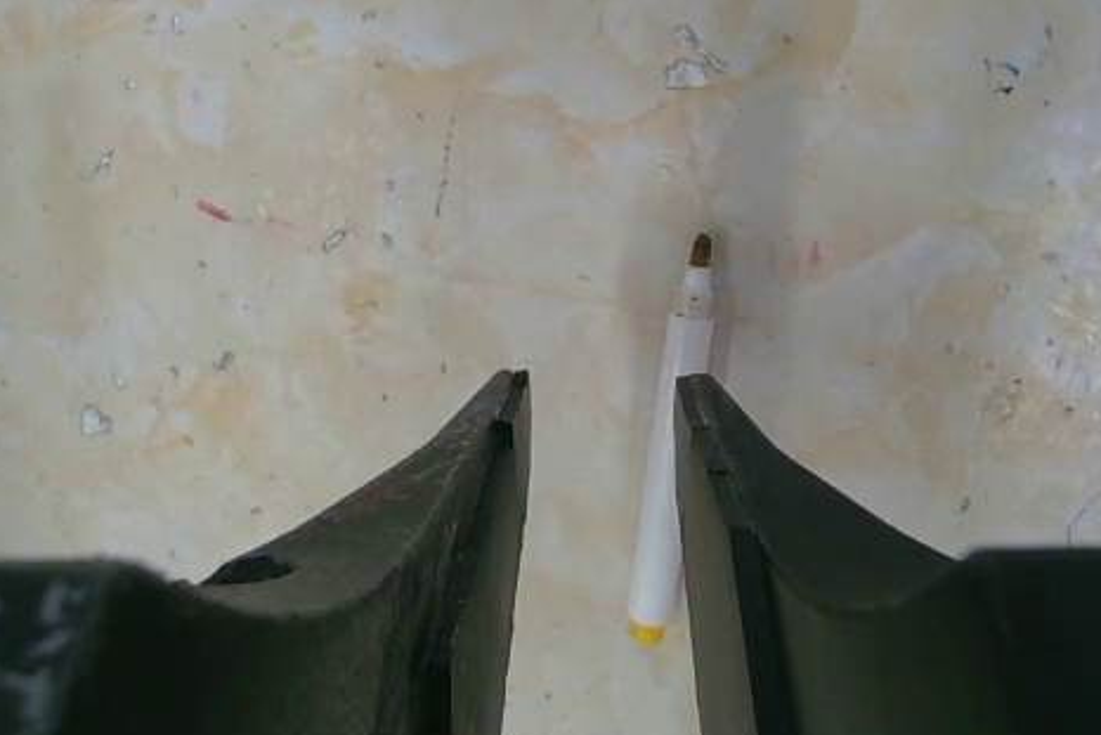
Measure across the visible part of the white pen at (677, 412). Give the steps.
True size ≈ 8.8 cm
Edges: (646, 644), (702, 234)
Size in pixels = √((702 - 646)² + (644 - 234)²) = 414 px
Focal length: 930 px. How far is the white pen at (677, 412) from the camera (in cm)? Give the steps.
Depth = focal length × true size / size in pixels = 930 × 8.8 / 414 = 19.8 cm
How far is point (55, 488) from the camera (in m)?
0.236
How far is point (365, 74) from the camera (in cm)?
19.4
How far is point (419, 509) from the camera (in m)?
0.091
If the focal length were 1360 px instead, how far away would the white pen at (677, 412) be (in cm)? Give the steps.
Depth = focal length × true size / size in pixels = 1360 × 8.8 / 414 = 28.9 cm
